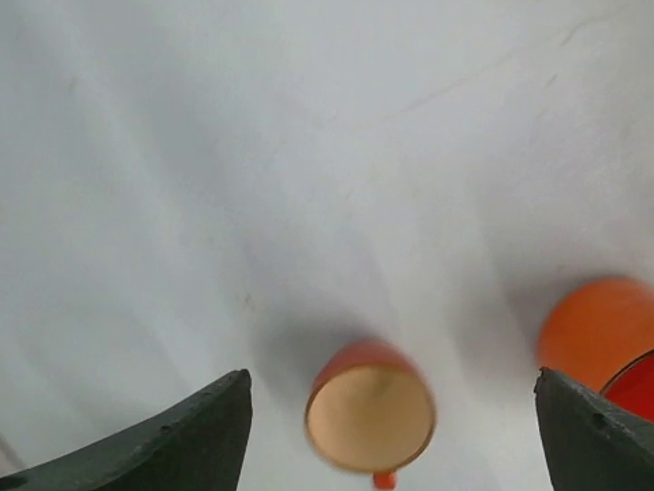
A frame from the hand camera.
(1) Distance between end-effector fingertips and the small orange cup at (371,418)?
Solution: ~0.158 meters
